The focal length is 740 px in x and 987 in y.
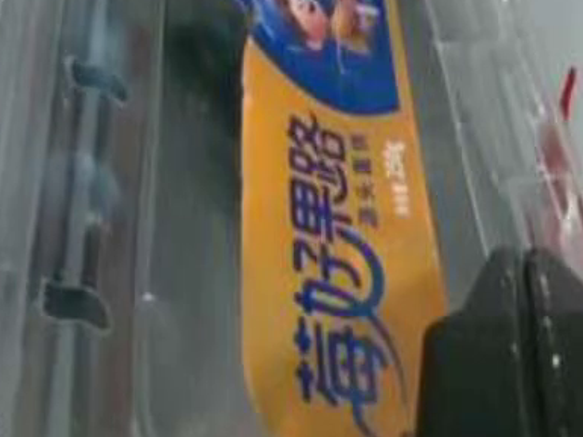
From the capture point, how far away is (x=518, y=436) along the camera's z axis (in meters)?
0.102

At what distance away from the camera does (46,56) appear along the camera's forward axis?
0.573 ft

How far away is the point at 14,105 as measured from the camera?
0.163m

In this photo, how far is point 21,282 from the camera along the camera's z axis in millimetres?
147

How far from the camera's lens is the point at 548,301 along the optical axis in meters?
0.126

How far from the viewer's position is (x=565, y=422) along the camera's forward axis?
0.337 ft

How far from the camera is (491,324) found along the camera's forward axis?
124 mm

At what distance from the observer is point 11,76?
166mm
